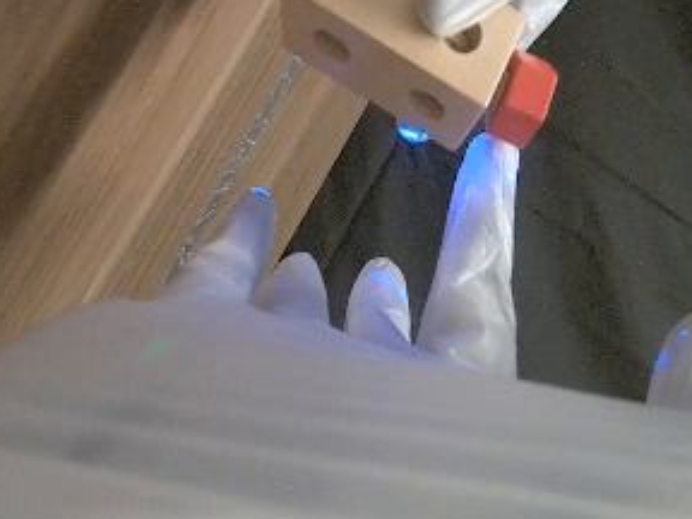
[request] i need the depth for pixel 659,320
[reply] Pixel 659,320 sits about 23.9 in away.
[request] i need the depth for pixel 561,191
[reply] Pixel 561,191 sits about 24.5 in away.
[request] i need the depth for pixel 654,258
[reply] Pixel 654,258 sits about 24.1 in away.
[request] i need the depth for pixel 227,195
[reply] Pixel 227,195 sits about 15.6 in away.
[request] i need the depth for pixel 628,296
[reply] Pixel 628,296 sits about 24.0 in away.
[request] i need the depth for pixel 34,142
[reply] Pixel 34,142 sits about 8.5 in away.
